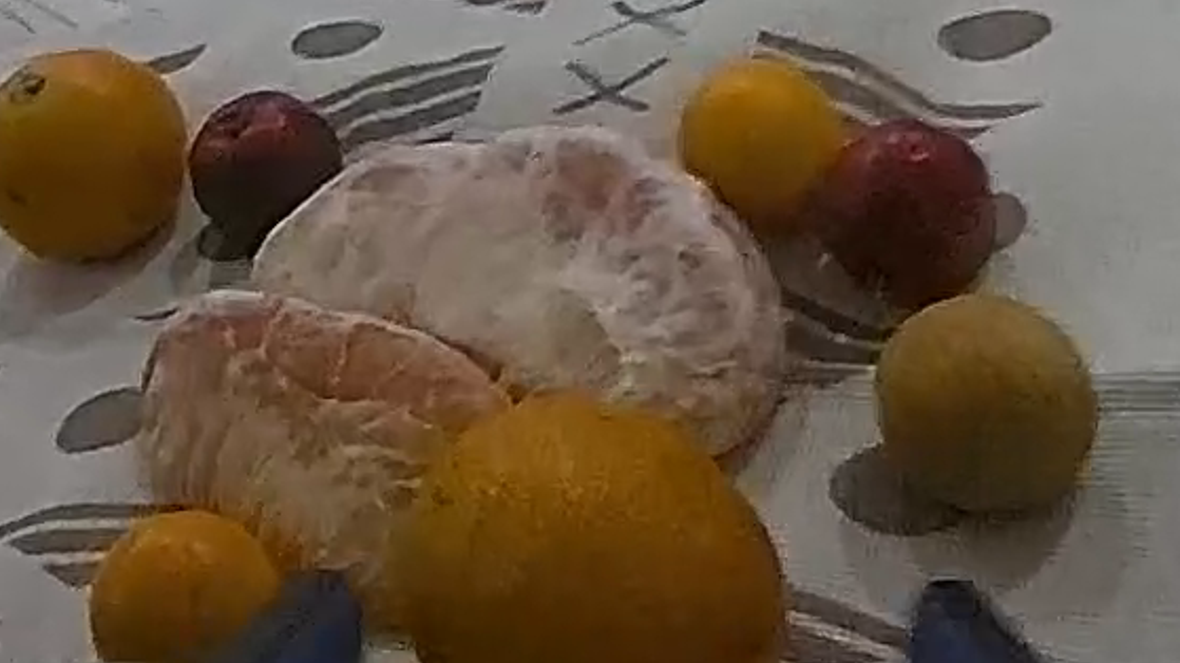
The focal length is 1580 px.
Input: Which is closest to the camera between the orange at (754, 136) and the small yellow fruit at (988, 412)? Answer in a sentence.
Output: Between the orange at (754, 136) and the small yellow fruit at (988, 412), the lens is nearest to the small yellow fruit.
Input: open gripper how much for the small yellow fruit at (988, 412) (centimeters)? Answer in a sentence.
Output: To fit around the small yellow fruit at (988, 412), the fingers should spread 2.6 cm.
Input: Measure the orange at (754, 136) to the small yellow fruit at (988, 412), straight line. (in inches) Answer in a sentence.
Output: The distance from the orange at (754, 136) to the small yellow fruit at (988, 412) is 2.5 in.
